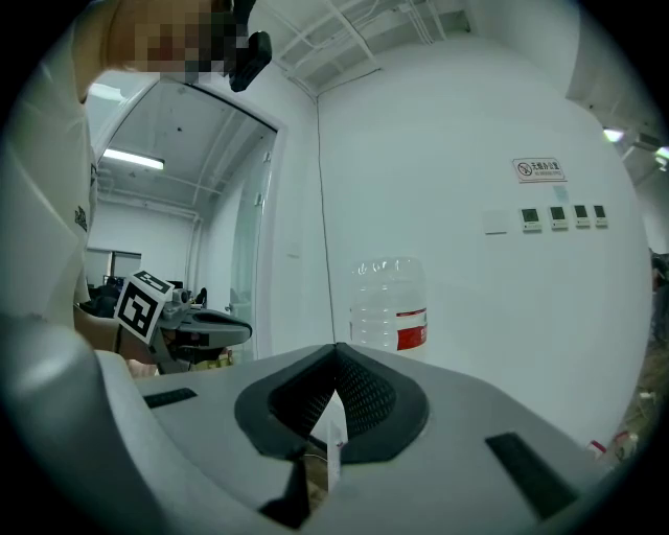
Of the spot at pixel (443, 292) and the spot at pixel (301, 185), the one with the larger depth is the spot at pixel (301, 185).
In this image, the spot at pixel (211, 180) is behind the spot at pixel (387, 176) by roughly 171.0 cm.
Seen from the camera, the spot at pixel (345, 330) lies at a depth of 75.9 cm.
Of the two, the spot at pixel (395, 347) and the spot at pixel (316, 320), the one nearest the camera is the spot at pixel (395, 347).
